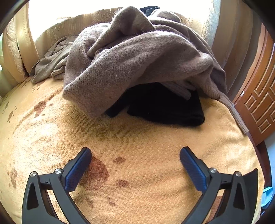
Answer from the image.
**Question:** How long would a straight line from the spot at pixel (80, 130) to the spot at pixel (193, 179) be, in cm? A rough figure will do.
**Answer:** They're about 15 centimetres apart.

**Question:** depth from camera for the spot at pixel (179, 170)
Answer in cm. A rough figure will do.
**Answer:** About 10 centimetres from the camera.

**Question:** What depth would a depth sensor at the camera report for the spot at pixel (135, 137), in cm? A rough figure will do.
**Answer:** I'd estimate 13 centimetres.

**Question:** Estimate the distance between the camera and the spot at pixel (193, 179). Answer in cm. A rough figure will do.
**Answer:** Estimated at 7 centimetres.

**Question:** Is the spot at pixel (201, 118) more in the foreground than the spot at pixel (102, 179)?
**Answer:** Nope

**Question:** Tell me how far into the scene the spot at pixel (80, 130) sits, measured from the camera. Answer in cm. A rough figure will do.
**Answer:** Around 13 centimetres.

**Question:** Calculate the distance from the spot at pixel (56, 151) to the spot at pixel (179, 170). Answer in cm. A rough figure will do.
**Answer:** It comes to 16 centimetres.

